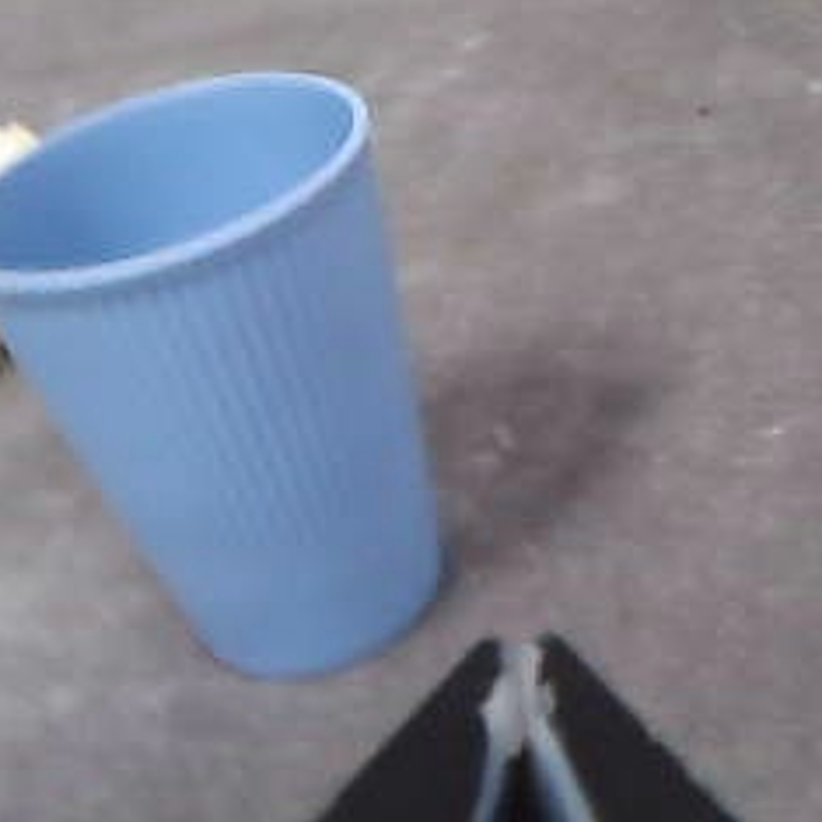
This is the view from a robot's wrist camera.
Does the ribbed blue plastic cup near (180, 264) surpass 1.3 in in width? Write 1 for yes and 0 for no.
1

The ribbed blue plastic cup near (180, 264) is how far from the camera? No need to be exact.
27 cm

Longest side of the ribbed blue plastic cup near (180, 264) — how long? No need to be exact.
12 cm

